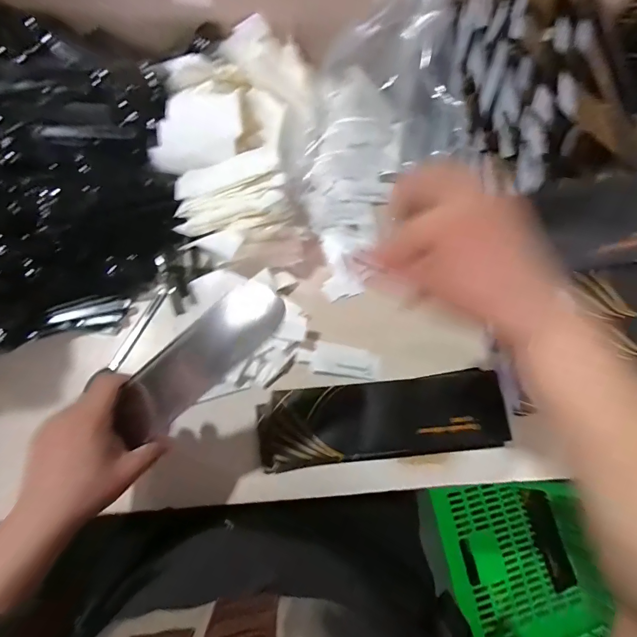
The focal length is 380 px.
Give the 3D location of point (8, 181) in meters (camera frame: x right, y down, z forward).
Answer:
(-0.350, -0.155, 0.430)

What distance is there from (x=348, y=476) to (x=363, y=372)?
0.427ft

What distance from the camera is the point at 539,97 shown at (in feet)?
1.365

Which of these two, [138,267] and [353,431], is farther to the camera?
[138,267]

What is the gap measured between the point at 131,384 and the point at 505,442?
0.424 metres

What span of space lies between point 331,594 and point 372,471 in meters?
0.137

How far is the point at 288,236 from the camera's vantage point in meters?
0.494

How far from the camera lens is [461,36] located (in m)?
0.497

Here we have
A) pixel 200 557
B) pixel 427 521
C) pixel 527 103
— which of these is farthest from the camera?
pixel 427 521

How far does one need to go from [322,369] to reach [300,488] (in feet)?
0.475

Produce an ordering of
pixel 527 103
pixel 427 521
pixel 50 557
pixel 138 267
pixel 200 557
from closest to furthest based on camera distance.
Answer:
pixel 50 557 → pixel 200 557 → pixel 527 103 → pixel 138 267 → pixel 427 521

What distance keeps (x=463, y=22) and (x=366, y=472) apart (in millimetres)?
592

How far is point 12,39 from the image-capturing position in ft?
1.728

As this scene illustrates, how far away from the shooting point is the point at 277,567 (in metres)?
0.398

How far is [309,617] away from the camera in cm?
25.2

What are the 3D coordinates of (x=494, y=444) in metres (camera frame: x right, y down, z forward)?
(0.216, 0.154, 0.465)

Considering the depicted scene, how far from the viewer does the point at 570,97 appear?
1.167ft

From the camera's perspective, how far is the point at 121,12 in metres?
0.581

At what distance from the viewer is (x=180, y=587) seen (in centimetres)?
35.6

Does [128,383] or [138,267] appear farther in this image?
[138,267]

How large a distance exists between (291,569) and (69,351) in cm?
36.3

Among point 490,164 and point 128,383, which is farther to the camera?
point 490,164

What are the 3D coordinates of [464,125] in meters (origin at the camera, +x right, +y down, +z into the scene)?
(0.183, -0.241, 0.475)
